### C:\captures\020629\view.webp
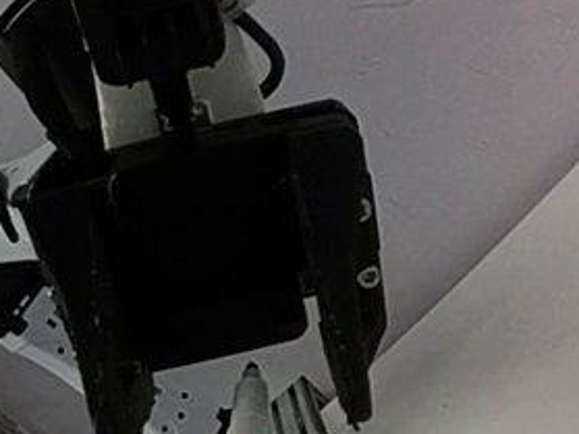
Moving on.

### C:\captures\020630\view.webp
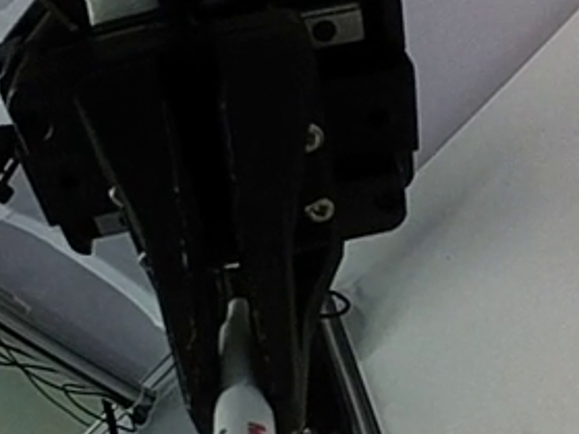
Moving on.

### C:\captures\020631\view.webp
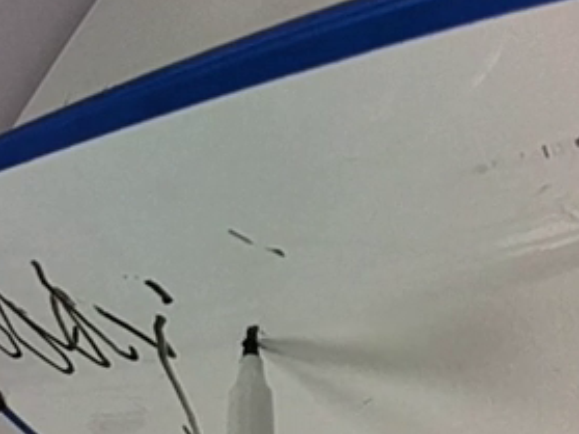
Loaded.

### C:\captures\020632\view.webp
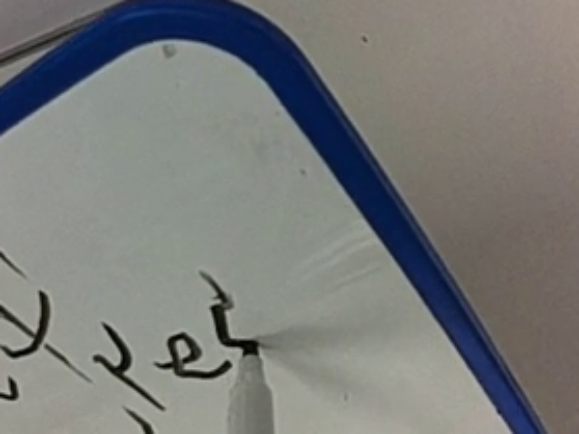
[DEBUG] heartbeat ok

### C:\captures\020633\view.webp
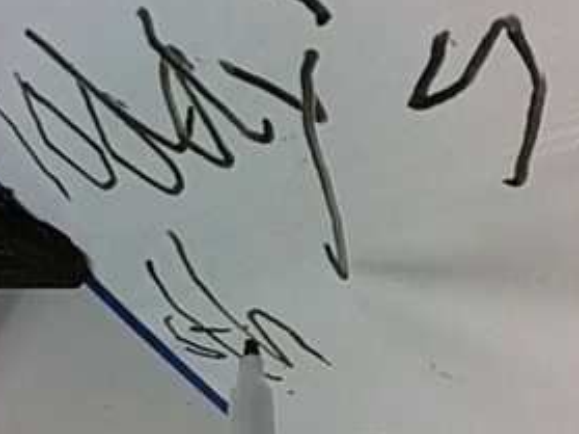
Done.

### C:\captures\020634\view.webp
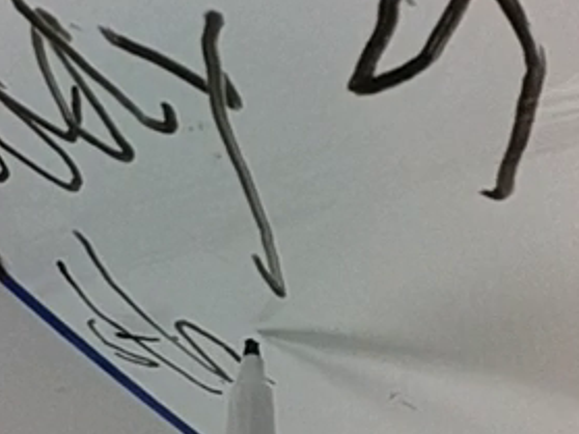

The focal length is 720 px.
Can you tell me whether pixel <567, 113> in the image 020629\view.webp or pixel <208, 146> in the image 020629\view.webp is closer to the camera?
Closer: pixel <208, 146> in the image 020629\view.webp
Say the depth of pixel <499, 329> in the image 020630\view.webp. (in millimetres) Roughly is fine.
Pixel <499, 329> in the image 020630\view.webp sits about 551 mm away.
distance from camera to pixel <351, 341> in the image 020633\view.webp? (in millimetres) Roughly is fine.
Somewhere near 183 mm.
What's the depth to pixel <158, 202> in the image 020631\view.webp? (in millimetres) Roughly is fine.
The camera is 121 mm from pixel <158, 202> in the image 020631\view.webp.
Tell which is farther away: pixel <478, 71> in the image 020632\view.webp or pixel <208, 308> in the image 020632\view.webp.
Pixel <478, 71> in the image 020632\view.webp is the farther one.
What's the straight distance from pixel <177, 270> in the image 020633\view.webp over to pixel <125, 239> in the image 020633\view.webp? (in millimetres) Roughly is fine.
About 17 mm apart.
